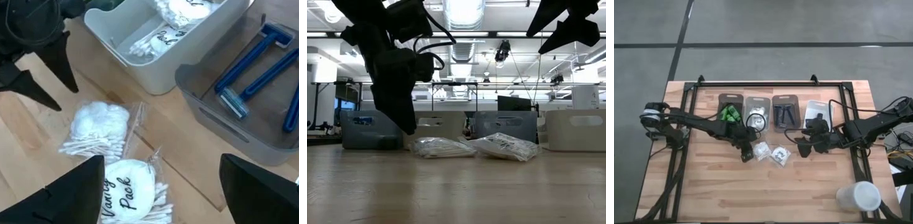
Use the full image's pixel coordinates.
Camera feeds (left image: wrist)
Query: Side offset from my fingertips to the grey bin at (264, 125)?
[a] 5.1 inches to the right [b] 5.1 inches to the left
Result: a
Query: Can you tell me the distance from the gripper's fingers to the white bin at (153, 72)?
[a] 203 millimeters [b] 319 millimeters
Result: a
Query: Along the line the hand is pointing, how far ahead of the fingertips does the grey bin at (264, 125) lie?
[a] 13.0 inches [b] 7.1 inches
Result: b
